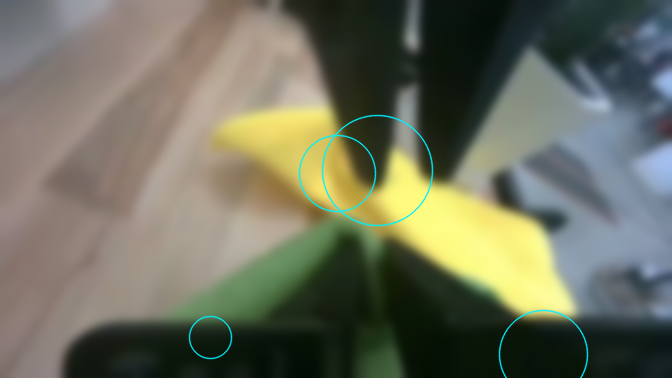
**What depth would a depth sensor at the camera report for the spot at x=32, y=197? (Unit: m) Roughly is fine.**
0.15

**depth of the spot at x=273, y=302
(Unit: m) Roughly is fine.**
0.09

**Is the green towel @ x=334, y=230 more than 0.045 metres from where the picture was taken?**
Yes

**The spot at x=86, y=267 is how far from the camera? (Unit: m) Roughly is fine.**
0.15

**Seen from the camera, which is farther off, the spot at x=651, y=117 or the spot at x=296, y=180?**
spot at x=651, y=117

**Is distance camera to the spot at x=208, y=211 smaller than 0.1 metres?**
No

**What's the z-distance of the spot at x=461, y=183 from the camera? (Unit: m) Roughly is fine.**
0.33

